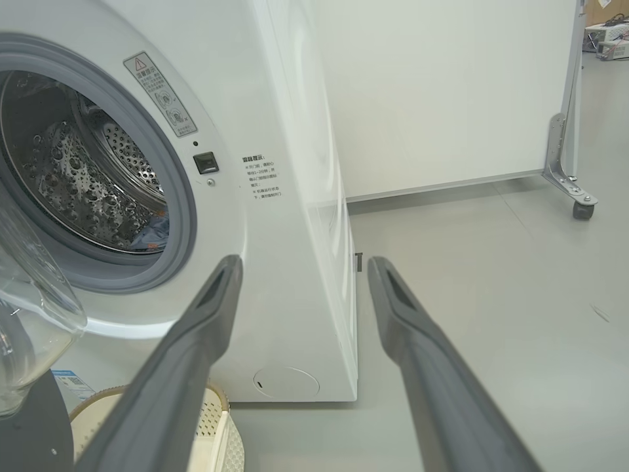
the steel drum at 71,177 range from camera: 582 mm
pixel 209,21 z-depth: 230 mm
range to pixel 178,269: 391 mm
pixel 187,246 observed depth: 367 mm
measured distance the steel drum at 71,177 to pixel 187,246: 405 mm
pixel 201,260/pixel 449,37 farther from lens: pixel 449,37
